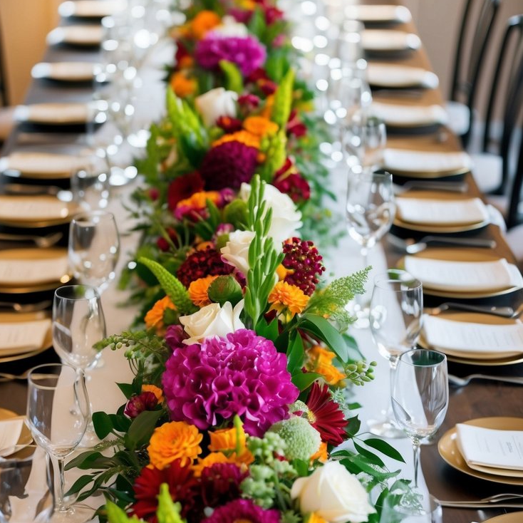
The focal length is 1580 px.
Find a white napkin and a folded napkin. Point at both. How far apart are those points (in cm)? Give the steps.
White napkin: at (12, 270), depth ≈ 322.3 cm
Folded napkin: at (442, 211), depth ≈ 346.0 cm
Difference across the image ≈ 91.8 cm
Depth difference = 346.0 - 322.3 = 23.7 cm
Distance = sqrt(difference across the image^2 + depth difference^2) = sqrt(91.8^2 + 23.7^2) = 94.8 cm
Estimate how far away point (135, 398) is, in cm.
242.7
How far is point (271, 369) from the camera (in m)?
2.309
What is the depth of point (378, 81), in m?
4.366
